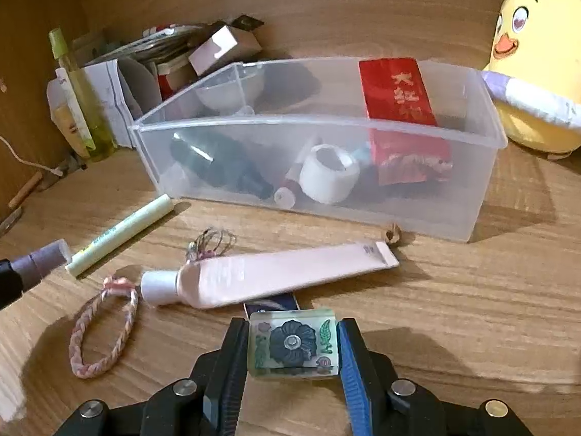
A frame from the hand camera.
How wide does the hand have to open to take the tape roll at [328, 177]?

Roughly 0.033 meters.

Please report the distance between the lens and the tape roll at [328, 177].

Roughly 0.186 meters.

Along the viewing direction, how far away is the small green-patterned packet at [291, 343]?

Roughly 0.111 meters.

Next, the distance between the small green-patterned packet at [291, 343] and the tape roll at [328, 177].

Roughly 0.110 meters.

